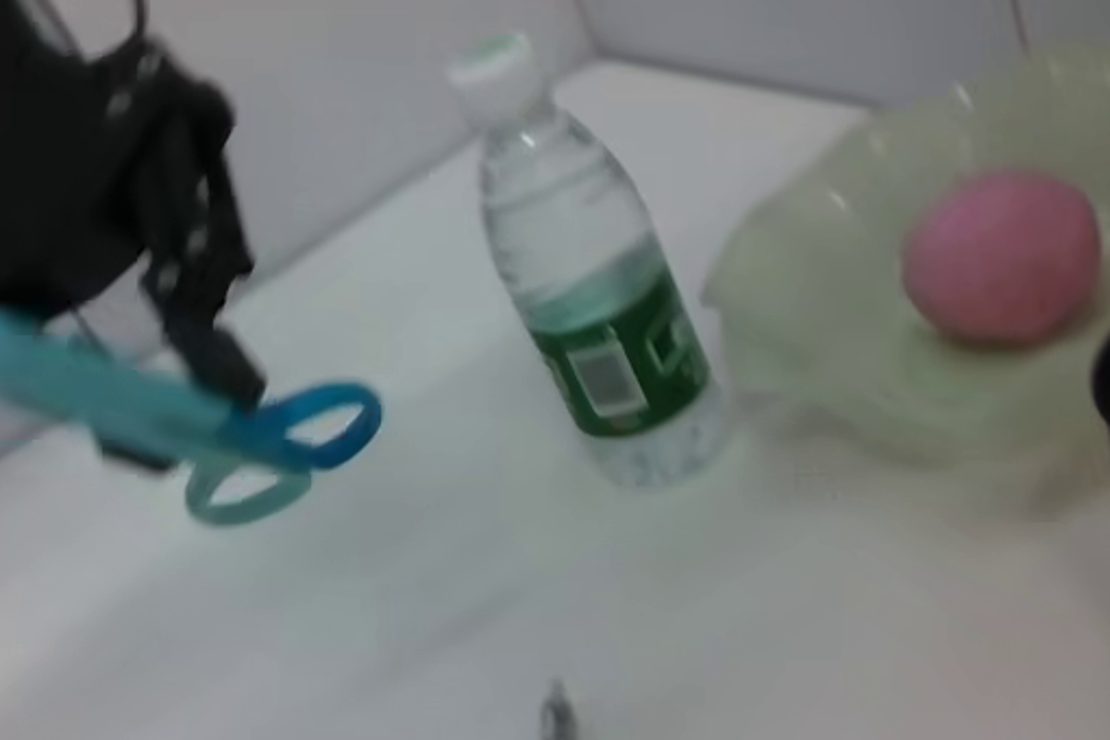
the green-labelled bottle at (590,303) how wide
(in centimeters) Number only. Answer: 5.9
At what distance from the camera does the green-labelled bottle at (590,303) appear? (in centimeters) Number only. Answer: 48.4
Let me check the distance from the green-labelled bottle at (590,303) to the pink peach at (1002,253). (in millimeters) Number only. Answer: 144
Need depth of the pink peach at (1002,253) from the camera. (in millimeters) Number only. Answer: 469
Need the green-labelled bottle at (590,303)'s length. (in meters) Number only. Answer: 0.183
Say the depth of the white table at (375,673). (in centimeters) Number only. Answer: 52.2
